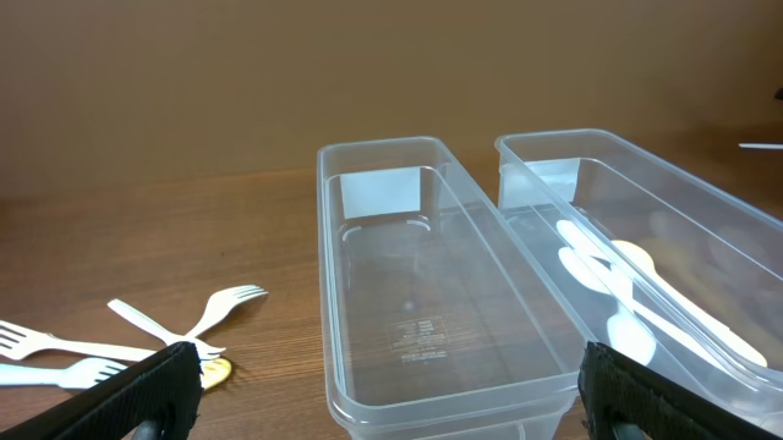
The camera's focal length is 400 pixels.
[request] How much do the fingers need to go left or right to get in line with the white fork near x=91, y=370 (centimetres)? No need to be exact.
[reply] 22 centimetres to the left
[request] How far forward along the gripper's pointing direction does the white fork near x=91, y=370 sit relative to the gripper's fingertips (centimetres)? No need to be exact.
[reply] About 14 centimetres
